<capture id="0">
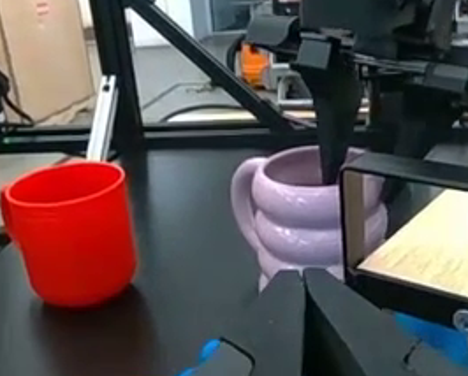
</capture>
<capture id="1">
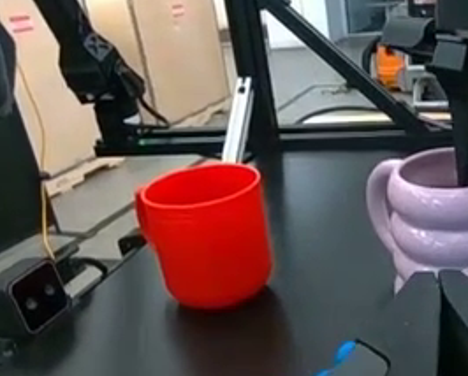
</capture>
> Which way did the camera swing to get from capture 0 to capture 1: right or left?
left
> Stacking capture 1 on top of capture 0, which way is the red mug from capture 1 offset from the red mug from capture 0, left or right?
right
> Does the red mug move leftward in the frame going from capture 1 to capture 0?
yes
